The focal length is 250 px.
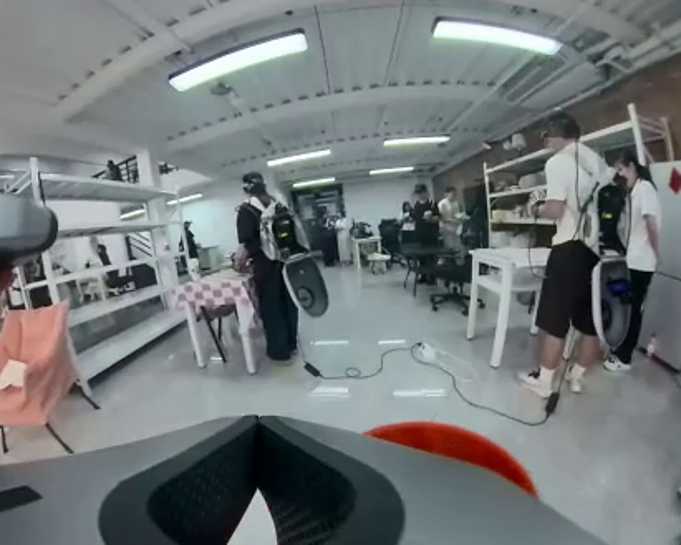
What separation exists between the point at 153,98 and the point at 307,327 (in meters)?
3.094

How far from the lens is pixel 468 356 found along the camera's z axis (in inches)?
74.77

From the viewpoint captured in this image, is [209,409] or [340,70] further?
[340,70]

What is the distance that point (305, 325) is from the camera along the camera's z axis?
268.9 centimetres

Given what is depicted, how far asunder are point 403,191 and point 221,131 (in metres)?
4.225

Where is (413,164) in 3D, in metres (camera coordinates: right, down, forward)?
(1.740, -2.438, 5.735)

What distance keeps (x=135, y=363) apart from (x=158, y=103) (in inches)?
114.86

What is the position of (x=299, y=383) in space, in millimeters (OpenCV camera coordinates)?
(-260, 773, 1628)

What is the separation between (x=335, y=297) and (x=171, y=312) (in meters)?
2.361

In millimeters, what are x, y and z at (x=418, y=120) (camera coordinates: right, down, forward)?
(1459, -2609, 4166)

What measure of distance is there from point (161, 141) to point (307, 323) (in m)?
3.459

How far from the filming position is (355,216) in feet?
19.775

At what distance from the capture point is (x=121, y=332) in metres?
2.077

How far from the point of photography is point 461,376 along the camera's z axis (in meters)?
1.653

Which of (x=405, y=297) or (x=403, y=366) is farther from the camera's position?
(x=405, y=297)

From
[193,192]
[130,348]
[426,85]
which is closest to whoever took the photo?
[130,348]

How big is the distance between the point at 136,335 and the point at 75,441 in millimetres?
1456

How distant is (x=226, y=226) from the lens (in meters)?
5.232

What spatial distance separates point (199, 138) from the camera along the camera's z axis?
3.016 meters

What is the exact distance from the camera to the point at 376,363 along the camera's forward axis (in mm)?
1894

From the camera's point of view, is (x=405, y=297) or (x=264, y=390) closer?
(x=264, y=390)

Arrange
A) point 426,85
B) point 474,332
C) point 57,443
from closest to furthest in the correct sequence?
point 57,443
point 474,332
point 426,85

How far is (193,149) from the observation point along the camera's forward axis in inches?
142.47
